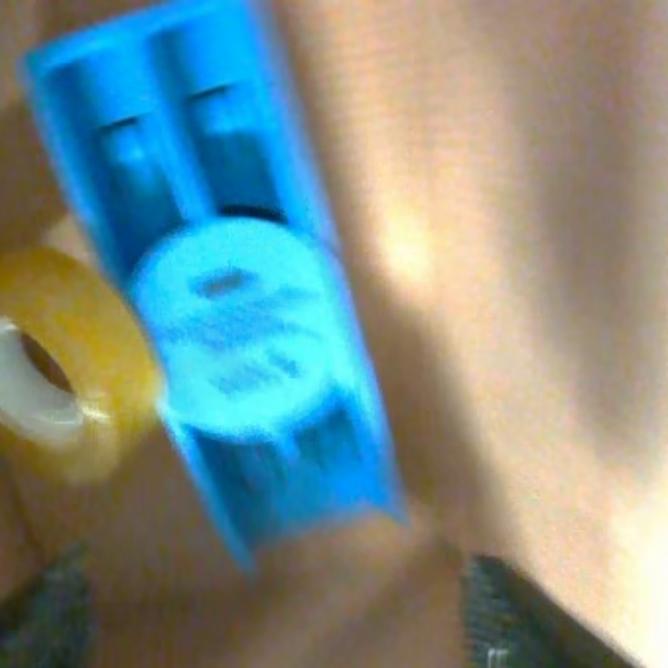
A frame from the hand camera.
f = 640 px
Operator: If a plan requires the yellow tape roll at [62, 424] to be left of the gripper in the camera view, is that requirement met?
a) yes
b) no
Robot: a
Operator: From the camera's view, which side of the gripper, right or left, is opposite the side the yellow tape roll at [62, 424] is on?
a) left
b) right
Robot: b
